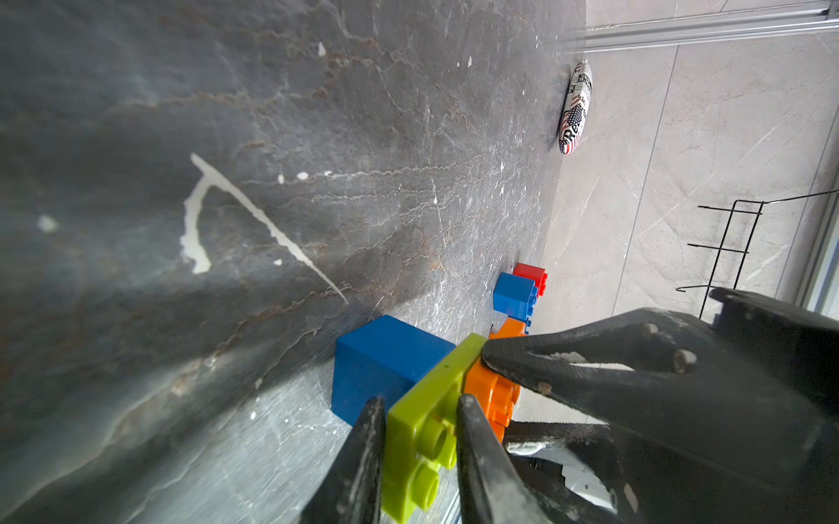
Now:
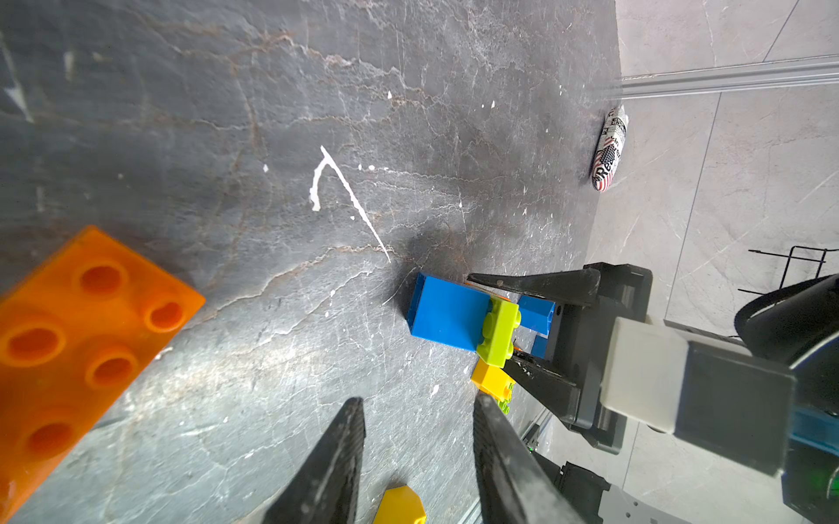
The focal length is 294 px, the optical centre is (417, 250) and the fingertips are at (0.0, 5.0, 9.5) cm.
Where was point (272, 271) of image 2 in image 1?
[118, 405]
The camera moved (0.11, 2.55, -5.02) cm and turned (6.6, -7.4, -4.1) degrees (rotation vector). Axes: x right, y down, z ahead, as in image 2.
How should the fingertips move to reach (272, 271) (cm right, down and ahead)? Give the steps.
In image 1: (118, 405)
Lens distortion: small
Corrected for the turn = (118, 405) rotated by (-6.6, 7.4, 4.1) degrees = (161, 410)
Parallax in y = 410 - 271 = 139 px
Pixels from centre = 410 - 250 = 160 px
Depth = (focal length * move down - pixels from centre * move ahead) / parallax = (294 * 2.55 - 160 * (-5.02)) / 139 = (749.7 - (-803.2)) / 139 = 1552.9 / 139 = 11.2 cm
Right of the camera = (x - centre x) * depth / focal length = (272 - 417) * 11.2 / 294 = -5.5 cm
Down from the camera = (y - centre y) * depth / focal length = (271 - 250) * 11.2 / 294 = 0.8 cm
From the fingertips = (right, down, depth) - fingertips = (-5.5, 0.8, 11.2) - (0.0, 5.0, 9.5) = (-5.5, -4.2, 1.7) cm
Between the fingers? no
